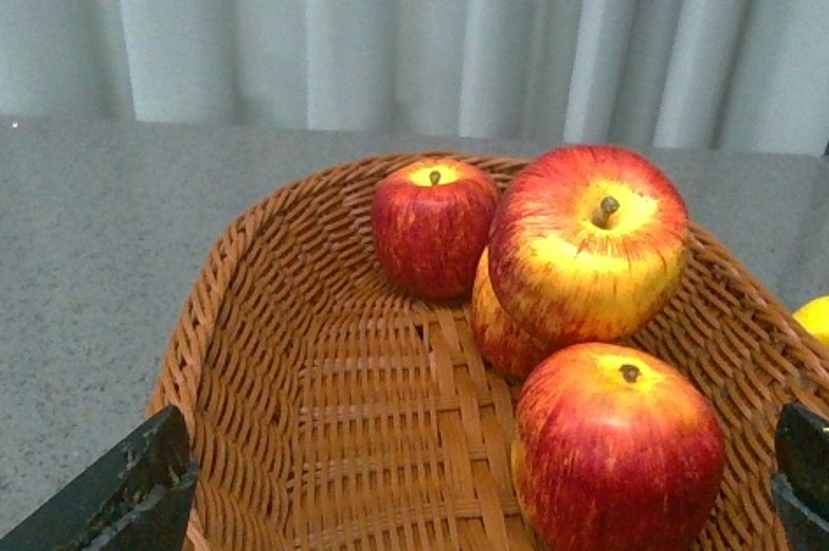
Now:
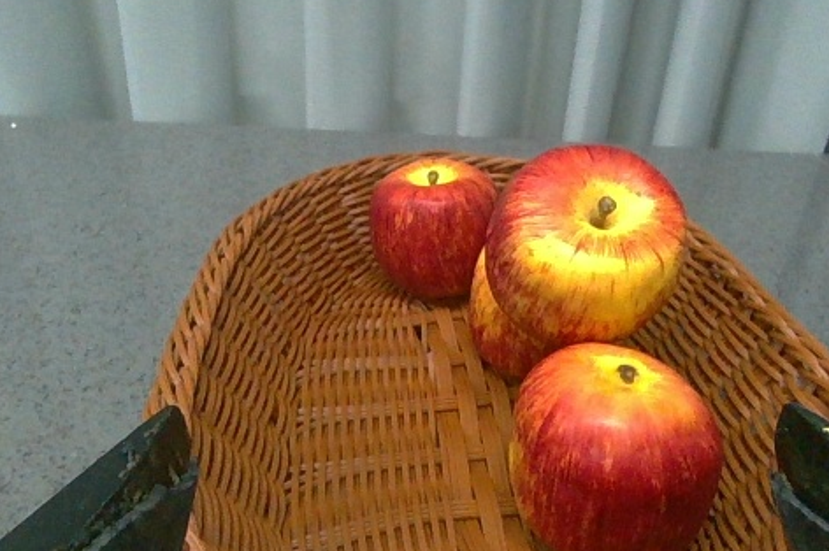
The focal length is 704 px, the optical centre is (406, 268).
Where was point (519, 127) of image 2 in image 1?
[520, 127]
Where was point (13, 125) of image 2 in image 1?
[14, 125]
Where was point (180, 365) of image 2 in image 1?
[183, 364]
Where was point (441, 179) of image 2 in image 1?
[443, 180]
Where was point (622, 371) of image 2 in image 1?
[625, 370]
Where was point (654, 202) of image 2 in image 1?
[656, 203]
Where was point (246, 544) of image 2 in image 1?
[250, 543]
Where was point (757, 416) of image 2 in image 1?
[759, 416]
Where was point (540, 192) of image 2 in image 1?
[542, 192]
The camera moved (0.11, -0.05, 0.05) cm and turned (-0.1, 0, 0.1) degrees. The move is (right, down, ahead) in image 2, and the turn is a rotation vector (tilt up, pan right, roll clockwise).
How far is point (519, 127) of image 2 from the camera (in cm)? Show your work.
In image 1: (520, 127)
Lens distortion: small
Without the rotation = (520, 127) rotated by (0.1, 0, -0.1) degrees = (520, 126)
Parallax in x = 520 - 519 = 1 px, too small to triangulate
Estimated depth ~ 67.4 cm
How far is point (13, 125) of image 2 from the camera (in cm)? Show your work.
In image 1: (14, 125)
Lens distortion: small
Without the rotation = (14, 125) rotated by (0.1, 0, -0.1) degrees = (14, 124)
Parallax in x = 14 - 13 = 1 px, too small to triangulate
Estimated depth ~ 64.1 cm
